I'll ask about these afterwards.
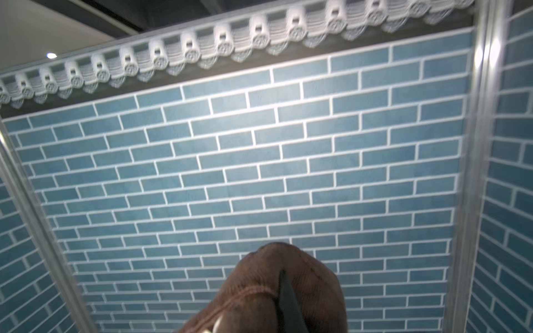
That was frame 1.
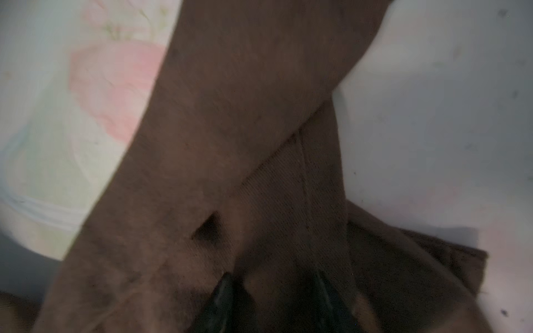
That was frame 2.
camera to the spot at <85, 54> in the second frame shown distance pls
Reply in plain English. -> It's about 139 millimeters away.
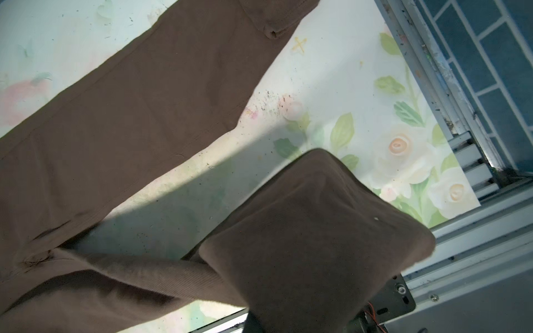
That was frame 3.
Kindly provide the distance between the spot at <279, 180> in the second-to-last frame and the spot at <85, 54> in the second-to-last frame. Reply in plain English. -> Approximately 170 millimeters.
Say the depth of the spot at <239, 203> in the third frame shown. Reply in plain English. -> Close to 303 millimeters.
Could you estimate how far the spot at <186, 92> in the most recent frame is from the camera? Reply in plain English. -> 313 millimeters.
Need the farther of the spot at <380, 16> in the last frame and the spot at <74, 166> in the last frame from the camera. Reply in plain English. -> the spot at <74, 166> in the last frame
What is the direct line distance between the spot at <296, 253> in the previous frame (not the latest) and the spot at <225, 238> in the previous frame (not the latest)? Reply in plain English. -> Close to 41 millimeters.
